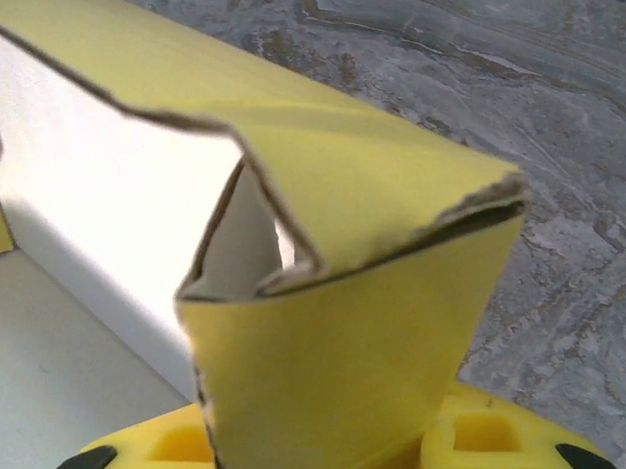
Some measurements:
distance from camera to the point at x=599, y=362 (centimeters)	27.5
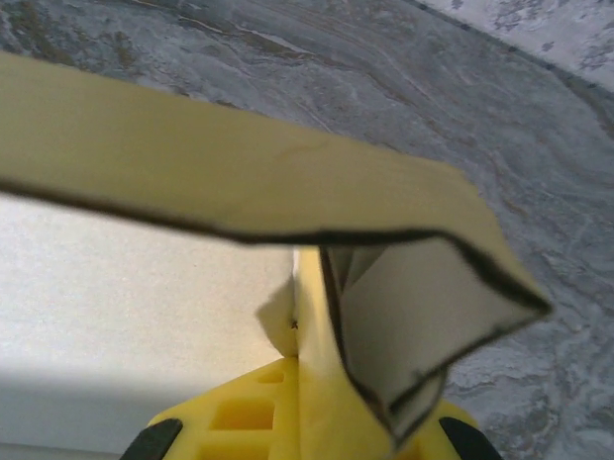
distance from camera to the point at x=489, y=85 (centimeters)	40.0
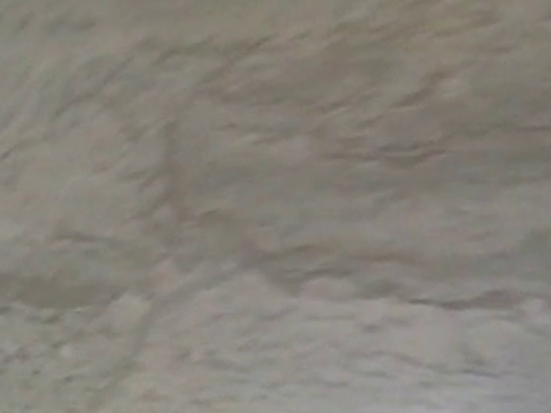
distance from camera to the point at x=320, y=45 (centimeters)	14.9
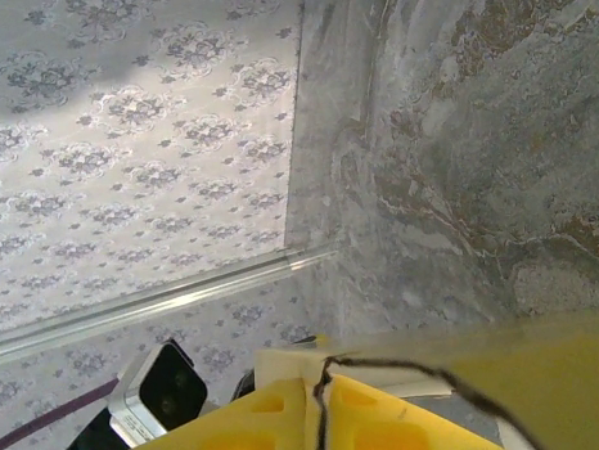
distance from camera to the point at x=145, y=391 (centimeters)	26.3
